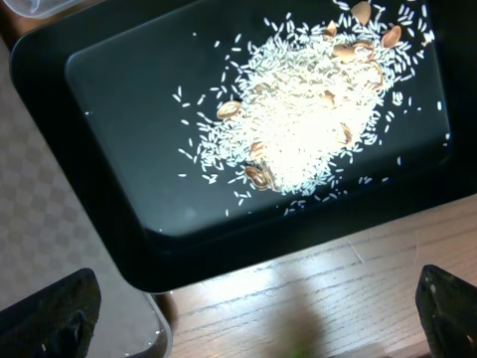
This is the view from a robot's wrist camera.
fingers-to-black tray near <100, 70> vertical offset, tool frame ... Up 0.046 meters
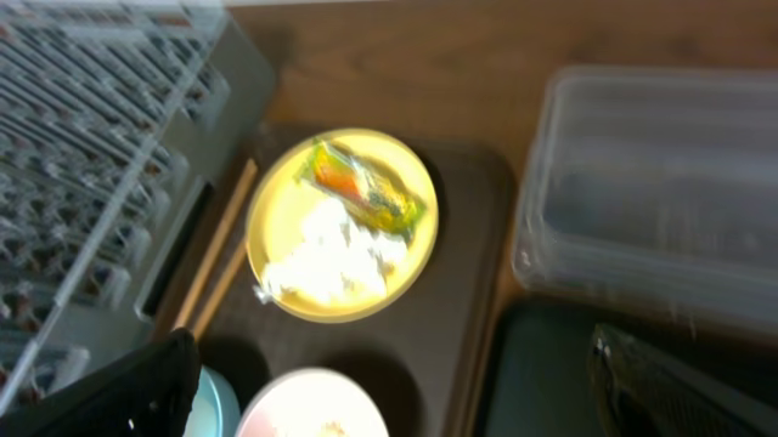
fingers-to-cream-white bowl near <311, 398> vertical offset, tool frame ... Down 0.180 meters
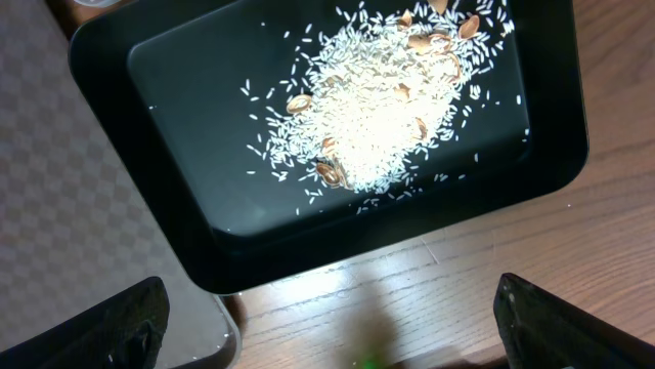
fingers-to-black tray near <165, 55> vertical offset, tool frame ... Up 0.057 meters
